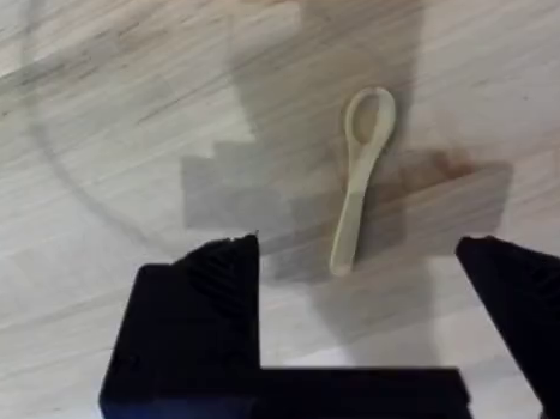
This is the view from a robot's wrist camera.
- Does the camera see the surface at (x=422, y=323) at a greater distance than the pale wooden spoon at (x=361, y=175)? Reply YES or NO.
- YES.
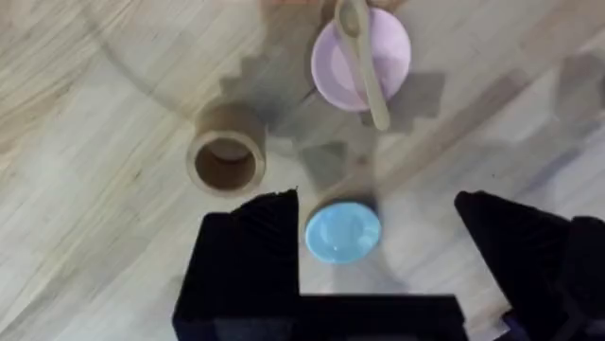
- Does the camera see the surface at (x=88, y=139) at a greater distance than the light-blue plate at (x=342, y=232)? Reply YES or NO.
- NO.
